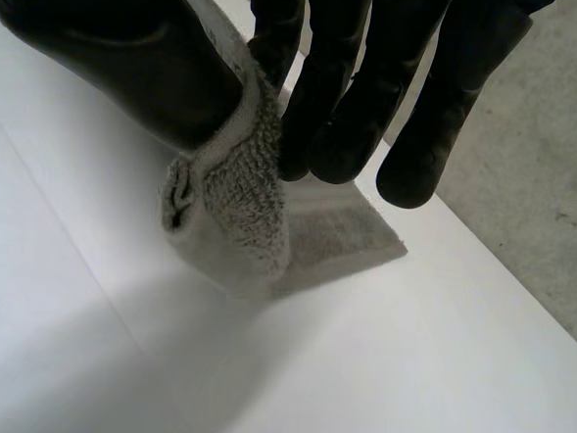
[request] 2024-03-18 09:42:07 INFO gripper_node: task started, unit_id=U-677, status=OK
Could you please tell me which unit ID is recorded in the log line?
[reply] The unit ID recorded in the log line is U-677.
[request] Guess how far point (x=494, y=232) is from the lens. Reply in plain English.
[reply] Along the camera's viewing axis, point (x=494, y=232) is 23.4 inches out.
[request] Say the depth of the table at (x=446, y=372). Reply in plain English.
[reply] The distance between the lens and the table at (x=446, y=372) is 13.5 inches.
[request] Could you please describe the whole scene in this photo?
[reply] A black robotic hand with rounded fingers is holding a folded grey cloth over a smooth white surface. A plain, speckled grey floor can be seen beyond the edge of the surface, and soft shadows fall across the white area.
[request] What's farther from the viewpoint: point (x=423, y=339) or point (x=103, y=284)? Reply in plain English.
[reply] Comparing point (x=103, y=284) and point (x=423, y=339), the more distant object is point (x=423, y=339).
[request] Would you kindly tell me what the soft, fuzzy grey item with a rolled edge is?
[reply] It appears to be a folded cloth or towel.
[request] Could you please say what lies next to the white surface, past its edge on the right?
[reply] A speckled grey floor lies past the right edge of the white surface.
